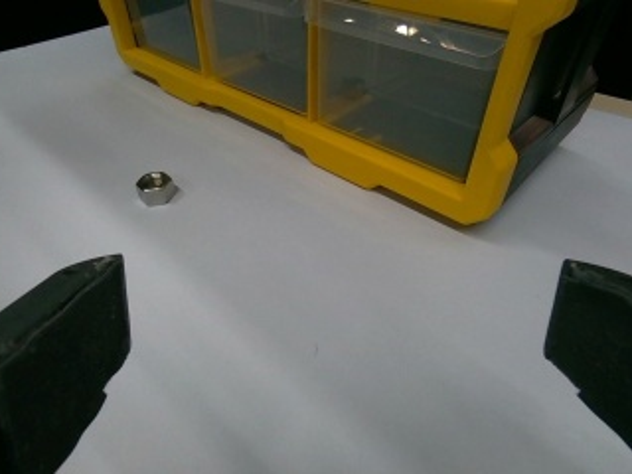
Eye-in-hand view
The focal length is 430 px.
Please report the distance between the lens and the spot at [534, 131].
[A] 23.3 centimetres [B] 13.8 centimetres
A

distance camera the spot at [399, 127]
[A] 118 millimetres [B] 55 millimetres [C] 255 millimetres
C

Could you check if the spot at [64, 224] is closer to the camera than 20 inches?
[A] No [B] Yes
B

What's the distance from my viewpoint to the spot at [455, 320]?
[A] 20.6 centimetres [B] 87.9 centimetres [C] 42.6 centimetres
A

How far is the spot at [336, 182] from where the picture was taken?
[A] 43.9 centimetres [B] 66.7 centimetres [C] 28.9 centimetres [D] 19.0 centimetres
C

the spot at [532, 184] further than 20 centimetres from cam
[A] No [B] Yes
B

